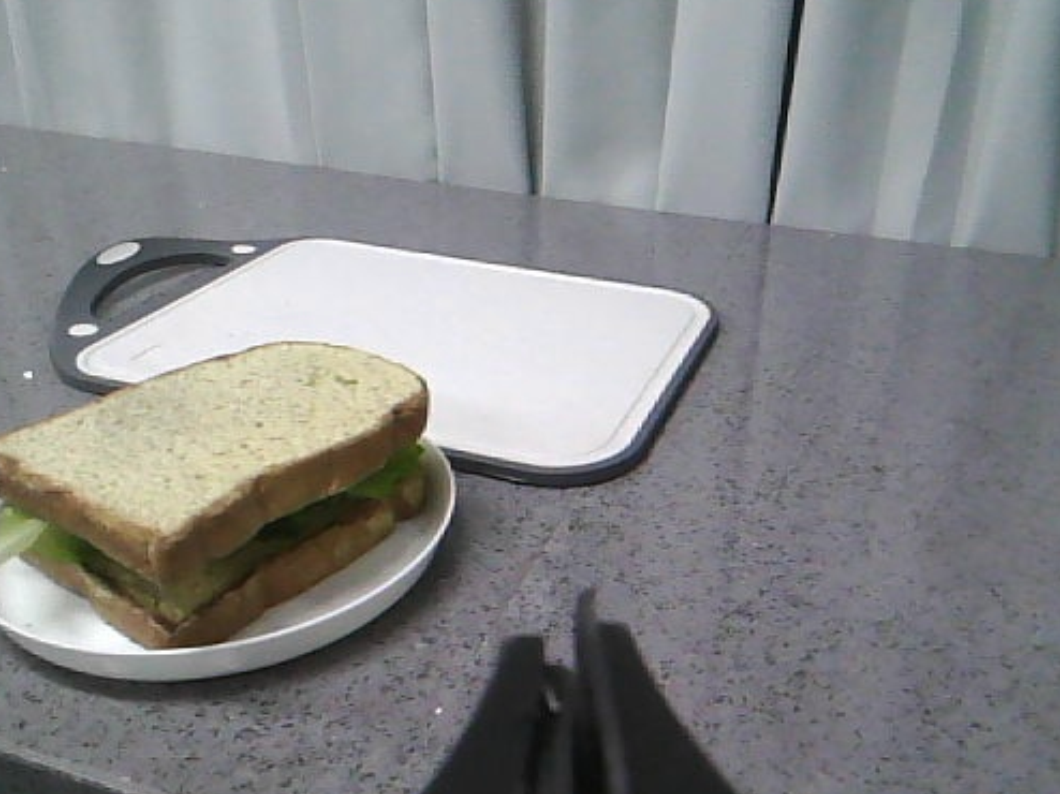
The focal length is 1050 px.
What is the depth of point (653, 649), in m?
0.377
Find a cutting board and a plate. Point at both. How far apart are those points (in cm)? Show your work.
Cutting board: pixel (558, 372), depth ≈ 56.2 cm
Plate: pixel (52, 621), depth ≈ 38.0 cm
Offset in the image plane ≈ 20.7 cm
Depth offset = 56.2 - 38.0 = 18.2 cm
Straight-line distance = sqrt(offset in the image plane^2 + depth offset^2) = sqrt(20.7^2 + 18.2^2) = 27.6 cm
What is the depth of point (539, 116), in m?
0.852
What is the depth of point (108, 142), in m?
0.983
